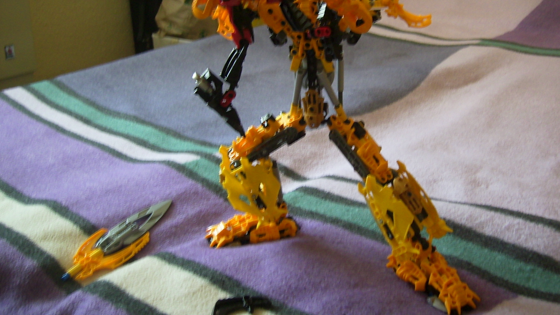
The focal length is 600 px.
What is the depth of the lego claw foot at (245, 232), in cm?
72.5
